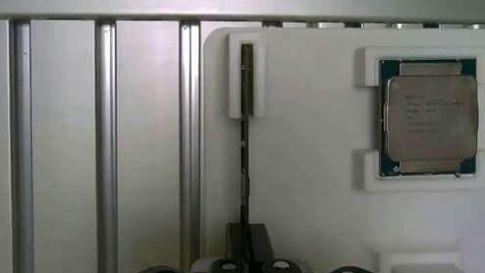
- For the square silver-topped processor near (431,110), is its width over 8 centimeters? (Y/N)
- N
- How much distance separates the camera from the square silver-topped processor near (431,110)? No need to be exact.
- 16 centimeters
